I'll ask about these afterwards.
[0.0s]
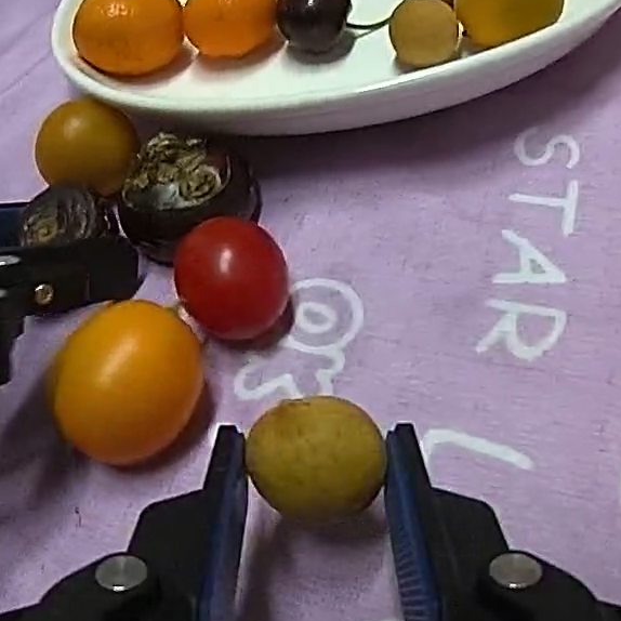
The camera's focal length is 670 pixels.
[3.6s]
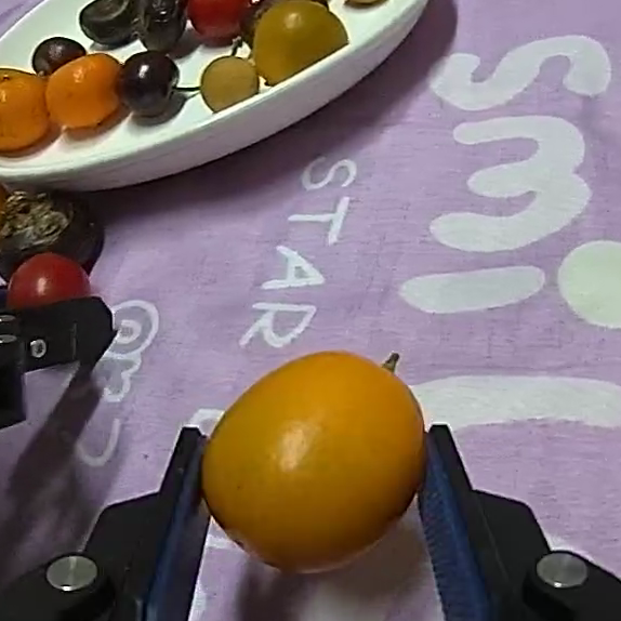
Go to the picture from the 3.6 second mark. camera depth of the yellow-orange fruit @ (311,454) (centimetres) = 10
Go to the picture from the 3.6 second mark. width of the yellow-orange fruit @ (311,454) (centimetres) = 4
